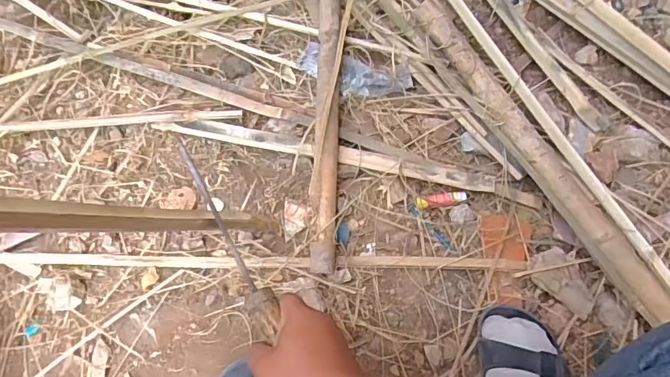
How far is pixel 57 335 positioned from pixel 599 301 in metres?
0.744

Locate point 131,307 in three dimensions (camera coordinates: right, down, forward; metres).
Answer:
(-0.282, 0.165, 0.643)

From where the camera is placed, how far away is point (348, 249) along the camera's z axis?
0.662 meters

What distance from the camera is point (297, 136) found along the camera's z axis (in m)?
0.708

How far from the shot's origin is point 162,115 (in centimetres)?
72.1

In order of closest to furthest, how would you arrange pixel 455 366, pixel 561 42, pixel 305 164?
pixel 455 366, pixel 305 164, pixel 561 42

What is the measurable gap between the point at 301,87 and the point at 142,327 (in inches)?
16.75

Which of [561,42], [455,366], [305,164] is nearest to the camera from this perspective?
[455,366]

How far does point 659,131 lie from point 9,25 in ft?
3.394

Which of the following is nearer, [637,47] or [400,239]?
[400,239]

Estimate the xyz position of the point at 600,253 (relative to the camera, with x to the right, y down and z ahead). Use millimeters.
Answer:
(345, 84, 599)

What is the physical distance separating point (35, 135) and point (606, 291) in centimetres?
87.4

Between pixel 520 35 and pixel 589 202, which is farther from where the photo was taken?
pixel 520 35

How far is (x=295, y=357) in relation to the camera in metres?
0.384

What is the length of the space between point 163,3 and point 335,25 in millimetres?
297

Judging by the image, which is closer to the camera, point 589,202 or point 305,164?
point 589,202

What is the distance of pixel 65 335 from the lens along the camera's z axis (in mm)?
634

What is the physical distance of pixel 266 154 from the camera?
73.3 cm

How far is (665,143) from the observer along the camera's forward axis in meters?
0.696

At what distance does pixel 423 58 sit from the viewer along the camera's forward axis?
0.719 m

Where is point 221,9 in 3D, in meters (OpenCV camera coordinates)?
(-0.184, -0.289, 0.745)

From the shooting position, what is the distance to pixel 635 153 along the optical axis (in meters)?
0.672

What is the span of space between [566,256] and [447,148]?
9.09 inches
